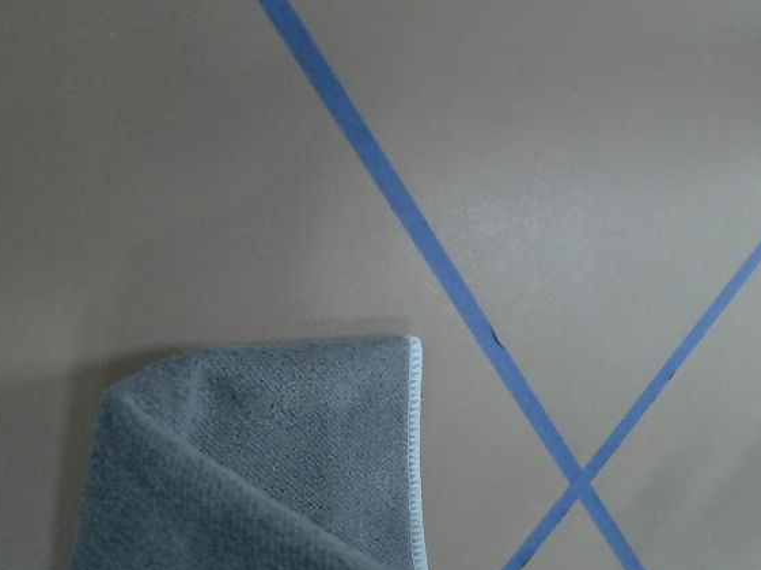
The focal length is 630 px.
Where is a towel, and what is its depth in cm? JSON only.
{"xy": [250, 512], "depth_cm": 19.2}
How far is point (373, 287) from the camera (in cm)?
25.7
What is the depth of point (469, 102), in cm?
27.1
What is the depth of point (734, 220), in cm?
36.5
